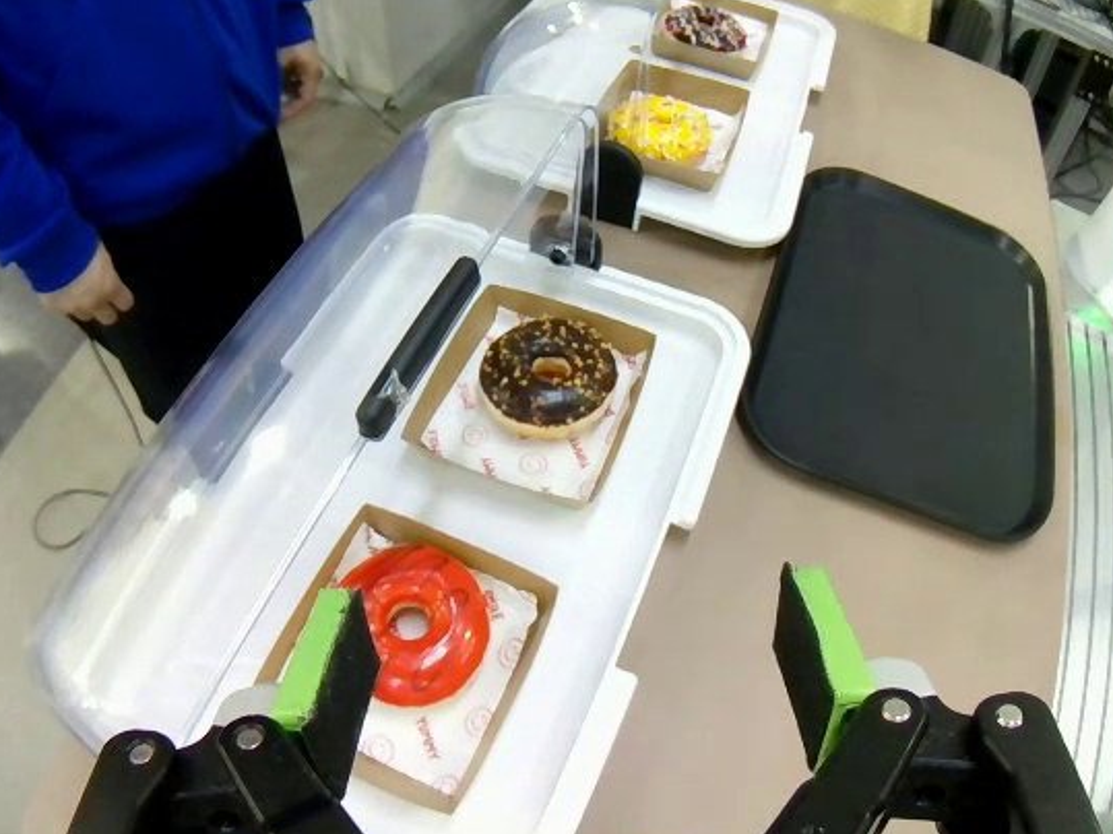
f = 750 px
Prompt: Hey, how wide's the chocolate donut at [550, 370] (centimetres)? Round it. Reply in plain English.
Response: 9cm wide.

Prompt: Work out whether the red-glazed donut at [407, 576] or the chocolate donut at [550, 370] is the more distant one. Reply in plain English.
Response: The chocolate donut sits farther back.

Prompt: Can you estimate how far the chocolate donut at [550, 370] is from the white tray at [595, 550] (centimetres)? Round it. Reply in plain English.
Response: About 13cm apart.

